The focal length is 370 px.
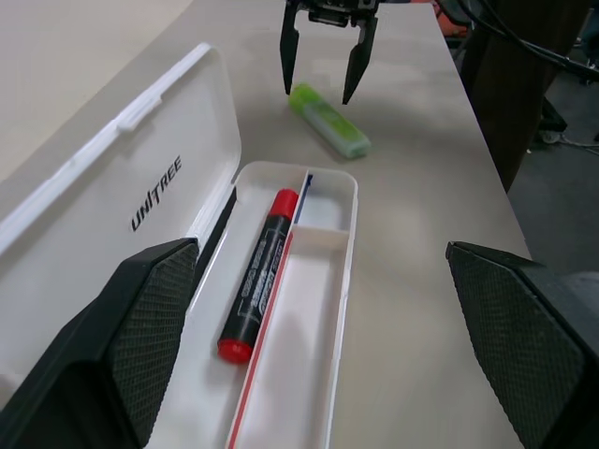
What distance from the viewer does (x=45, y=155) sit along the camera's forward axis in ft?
1.019

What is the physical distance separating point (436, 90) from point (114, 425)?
414mm

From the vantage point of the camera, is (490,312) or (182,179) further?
(182,179)

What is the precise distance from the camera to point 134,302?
0.065 m

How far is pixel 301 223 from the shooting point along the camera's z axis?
24.0 cm

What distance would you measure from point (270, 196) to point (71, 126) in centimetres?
22.3

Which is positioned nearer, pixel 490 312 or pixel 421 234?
pixel 490 312

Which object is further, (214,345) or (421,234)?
(421,234)

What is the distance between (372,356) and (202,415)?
8.2 centimetres

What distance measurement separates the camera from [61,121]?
1.142 feet

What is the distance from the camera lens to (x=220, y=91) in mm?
220

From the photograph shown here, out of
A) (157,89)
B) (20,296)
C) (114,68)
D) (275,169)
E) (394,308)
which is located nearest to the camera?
(20,296)

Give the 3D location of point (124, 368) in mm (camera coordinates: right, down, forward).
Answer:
(-29, 24, 60)

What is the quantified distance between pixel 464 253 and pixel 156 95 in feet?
0.427

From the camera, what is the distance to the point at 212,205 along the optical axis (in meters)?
0.237

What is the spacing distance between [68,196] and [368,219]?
17.6 centimetres

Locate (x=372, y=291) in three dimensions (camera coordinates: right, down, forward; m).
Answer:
(0.041, 0.036, 0.204)

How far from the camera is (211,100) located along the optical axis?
212mm

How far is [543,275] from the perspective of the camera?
0.234 feet

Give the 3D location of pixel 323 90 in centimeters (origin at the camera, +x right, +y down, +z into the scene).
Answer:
(2.7, -14.2, 38.2)

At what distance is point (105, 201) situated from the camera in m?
0.139

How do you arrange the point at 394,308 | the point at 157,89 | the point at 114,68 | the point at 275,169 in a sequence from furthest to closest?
the point at 114,68 → the point at 275,169 → the point at 394,308 → the point at 157,89

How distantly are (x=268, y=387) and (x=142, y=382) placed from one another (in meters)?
0.110
